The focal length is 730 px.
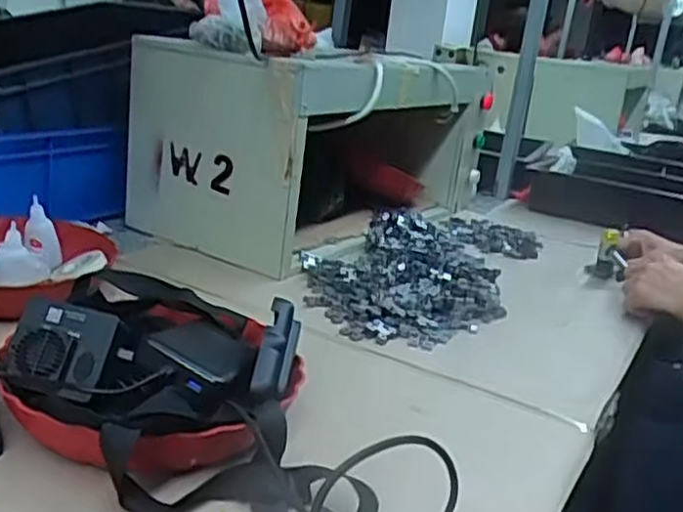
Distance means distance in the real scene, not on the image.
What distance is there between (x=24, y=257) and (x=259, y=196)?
0.334 meters

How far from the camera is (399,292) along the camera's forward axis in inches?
36.61

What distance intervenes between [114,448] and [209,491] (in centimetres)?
8.0

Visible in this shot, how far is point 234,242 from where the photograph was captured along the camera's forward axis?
1072 millimetres

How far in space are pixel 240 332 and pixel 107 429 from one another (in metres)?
0.219

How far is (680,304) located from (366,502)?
0.626 metres

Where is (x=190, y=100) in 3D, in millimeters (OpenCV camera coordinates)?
(-209, -215, 1001)

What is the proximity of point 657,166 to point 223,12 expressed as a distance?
1342 mm

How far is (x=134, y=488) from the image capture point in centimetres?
49.2

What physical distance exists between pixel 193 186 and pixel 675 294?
26.31 inches

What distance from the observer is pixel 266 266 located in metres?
1.054

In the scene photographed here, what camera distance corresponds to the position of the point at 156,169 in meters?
1.080

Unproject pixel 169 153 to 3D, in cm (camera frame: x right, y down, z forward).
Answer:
(-25.1, -14.9, 105.8)

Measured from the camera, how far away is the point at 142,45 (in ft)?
3.349

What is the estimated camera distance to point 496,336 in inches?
35.05

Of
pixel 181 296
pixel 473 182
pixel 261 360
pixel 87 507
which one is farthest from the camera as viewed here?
pixel 473 182

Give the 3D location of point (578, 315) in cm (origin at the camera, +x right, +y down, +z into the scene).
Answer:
(31.9, 8.0, 100.6)

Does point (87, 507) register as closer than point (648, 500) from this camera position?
Yes

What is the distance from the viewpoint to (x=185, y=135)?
3.386 feet

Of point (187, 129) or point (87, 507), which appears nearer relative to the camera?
point (87, 507)

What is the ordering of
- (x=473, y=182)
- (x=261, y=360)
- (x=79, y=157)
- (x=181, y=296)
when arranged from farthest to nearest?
1. (x=473, y=182)
2. (x=79, y=157)
3. (x=181, y=296)
4. (x=261, y=360)

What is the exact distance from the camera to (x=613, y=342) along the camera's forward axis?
3.103 ft

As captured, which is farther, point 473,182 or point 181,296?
point 473,182
